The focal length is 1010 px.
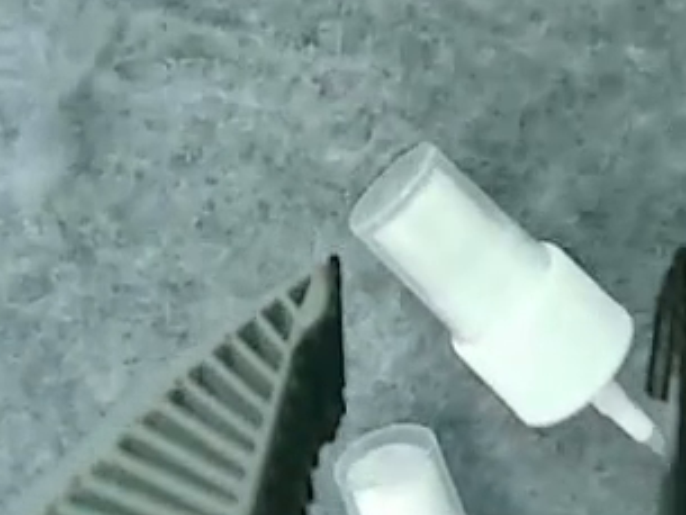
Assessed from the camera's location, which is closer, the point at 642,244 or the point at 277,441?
the point at 277,441

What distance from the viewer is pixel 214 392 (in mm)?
108

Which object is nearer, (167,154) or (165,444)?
(165,444)

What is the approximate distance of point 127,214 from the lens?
0.532 ft

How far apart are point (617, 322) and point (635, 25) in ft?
0.152

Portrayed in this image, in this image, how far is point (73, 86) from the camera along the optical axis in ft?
0.515

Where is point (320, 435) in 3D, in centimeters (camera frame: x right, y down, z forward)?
(-0.2, 2.0, 11.8)

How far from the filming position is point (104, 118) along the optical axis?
15.8cm

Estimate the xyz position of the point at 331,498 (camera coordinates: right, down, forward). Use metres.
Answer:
(-0.002, 0.040, 0.174)

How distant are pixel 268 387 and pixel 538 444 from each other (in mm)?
75

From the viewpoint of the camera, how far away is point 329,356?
0.121 meters

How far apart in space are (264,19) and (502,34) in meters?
0.036

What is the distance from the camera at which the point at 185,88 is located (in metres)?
0.156

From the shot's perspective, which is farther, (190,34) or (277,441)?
(190,34)

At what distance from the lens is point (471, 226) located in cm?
13.2

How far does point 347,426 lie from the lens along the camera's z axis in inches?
6.69

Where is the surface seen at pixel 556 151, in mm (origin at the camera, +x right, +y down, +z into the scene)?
(33, -16, 154)

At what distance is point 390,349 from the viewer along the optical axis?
16.6 centimetres

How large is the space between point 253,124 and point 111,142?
22 millimetres

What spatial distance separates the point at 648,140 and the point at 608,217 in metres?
0.014
